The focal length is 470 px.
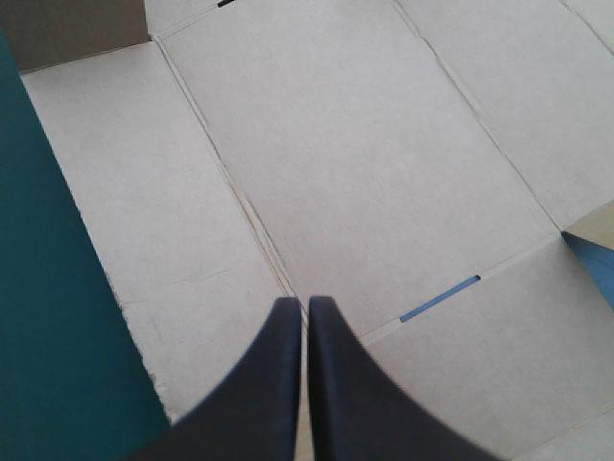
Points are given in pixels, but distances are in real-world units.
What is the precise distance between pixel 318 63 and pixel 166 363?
0.776ft

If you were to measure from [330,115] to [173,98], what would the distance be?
0.395 feet

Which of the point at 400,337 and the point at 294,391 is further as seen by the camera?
the point at 400,337

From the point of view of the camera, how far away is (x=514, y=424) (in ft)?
0.939

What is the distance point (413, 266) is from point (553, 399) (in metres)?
0.111

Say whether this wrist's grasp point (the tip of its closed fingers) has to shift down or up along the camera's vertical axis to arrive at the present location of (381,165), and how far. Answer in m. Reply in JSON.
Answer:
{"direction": "up", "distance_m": 0.060}

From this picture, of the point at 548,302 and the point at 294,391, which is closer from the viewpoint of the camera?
the point at 294,391

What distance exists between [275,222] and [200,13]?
180 mm

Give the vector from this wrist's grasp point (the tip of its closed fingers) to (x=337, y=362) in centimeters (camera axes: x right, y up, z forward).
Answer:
(0.5, 0.4, -3.5)

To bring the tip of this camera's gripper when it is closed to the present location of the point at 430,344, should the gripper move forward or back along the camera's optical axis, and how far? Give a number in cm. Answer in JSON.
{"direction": "forward", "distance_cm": 18.1}

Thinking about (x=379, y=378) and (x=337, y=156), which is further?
(x=337, y=156)

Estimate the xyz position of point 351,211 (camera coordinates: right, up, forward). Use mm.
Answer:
(33, -3, 326)

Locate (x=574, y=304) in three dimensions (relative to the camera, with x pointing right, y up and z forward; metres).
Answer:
(0.168, -0.061, 0.297)

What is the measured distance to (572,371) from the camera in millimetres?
289

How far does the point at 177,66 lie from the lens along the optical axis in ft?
1.204

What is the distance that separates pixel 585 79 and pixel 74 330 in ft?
1.279

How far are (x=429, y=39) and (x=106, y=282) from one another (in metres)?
0.288

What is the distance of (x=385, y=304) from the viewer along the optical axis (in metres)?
0.309

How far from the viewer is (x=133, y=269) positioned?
12.99 inches

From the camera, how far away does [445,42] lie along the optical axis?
34.7 centimetres

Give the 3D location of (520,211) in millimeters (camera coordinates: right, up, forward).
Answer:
(142, -3, 313)

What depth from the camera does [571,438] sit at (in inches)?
11.07

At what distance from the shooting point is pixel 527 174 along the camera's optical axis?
31.8 centimetres

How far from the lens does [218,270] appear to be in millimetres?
325

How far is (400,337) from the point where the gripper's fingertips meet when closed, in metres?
0.201
